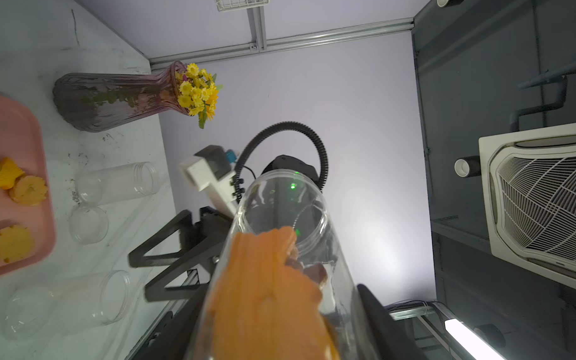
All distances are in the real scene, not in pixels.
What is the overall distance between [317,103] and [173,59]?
20.87 inches

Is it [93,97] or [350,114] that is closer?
[93,97]

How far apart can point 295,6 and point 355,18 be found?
236 millimetres

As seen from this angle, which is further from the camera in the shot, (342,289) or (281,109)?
(281,109)

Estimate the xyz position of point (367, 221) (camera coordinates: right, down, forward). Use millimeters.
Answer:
(311, 150, 841)

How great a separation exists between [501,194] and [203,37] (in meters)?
2.256

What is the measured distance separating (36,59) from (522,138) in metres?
2.315

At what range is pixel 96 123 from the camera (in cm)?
39.4

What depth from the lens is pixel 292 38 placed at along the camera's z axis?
75.6 centimetres

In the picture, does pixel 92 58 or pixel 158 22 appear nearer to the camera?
pixel 92 58

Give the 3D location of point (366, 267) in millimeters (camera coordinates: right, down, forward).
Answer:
(311, 326, 856)

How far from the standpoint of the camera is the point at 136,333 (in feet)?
1.581

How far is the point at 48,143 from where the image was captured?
345mm

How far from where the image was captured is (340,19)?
712 millimetres

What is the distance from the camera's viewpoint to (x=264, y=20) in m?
0.605

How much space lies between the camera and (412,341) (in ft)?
0.224

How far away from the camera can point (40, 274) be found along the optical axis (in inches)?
12.25

